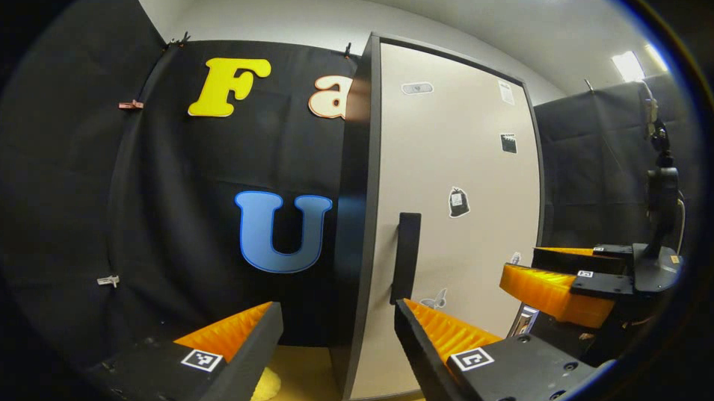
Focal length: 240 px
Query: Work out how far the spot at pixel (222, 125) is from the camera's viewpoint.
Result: I'd estimate 0.701 metres.
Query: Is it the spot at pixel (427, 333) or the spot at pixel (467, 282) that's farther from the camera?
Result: The more distant is the spot at pixel (467, 282).
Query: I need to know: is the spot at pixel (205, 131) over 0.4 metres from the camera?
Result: yes
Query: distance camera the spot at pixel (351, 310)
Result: 0.363 metres.
